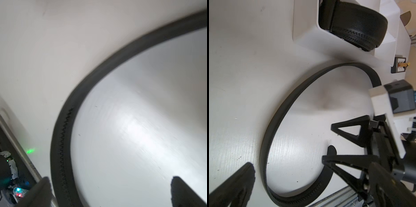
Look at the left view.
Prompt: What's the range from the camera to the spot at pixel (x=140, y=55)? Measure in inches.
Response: 5.8

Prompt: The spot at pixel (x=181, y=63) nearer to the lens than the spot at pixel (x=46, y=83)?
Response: yes

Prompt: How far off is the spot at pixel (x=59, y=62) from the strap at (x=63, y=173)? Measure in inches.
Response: 5.9

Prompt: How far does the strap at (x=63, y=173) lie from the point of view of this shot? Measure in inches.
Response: 8.8

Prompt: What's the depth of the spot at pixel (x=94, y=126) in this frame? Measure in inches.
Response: 7.4

